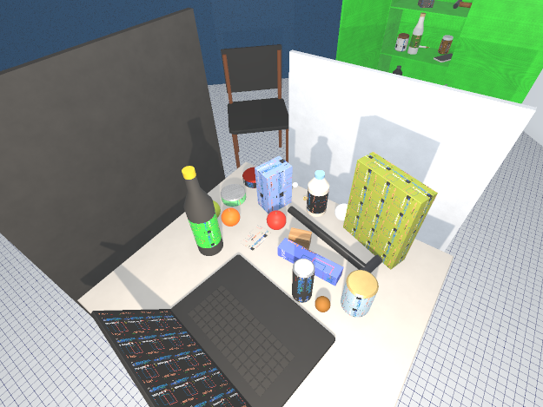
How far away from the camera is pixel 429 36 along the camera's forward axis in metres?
2.065

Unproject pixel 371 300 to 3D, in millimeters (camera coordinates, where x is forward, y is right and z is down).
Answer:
(710, 232, 226)

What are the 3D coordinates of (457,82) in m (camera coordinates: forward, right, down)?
(1.882, 1.142, -0.741)

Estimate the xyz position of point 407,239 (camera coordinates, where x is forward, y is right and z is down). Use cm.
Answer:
(77.5, 34.5, 9.3)

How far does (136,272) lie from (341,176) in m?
0.929

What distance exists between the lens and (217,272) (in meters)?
0.860

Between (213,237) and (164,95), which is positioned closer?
(213,237)

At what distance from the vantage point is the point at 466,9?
178.7cm

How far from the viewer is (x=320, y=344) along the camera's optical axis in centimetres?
71.6

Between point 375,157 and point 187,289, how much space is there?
61.0cm

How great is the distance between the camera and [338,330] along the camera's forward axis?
2.456 feet

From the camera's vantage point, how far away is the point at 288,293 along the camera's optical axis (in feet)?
2.689

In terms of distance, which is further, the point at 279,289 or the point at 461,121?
the point at 461,121

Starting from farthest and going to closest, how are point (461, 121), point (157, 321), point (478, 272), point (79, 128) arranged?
1. point (478, 272)
2. point (461, 121)
3. point (79, 128)
4. point (157, 321)

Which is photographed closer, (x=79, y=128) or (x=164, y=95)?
(x=79, y=128)

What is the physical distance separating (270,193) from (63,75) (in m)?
0.597

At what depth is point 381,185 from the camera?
0.741 m

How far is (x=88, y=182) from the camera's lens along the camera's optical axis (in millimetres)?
878

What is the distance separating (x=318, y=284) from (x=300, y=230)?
0.535 feet

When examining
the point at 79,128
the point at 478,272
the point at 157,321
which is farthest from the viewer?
the point at 478,272

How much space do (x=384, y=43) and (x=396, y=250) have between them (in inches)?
70.35

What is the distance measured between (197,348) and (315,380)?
0.275 m

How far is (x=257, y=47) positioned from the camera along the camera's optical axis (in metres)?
2.113
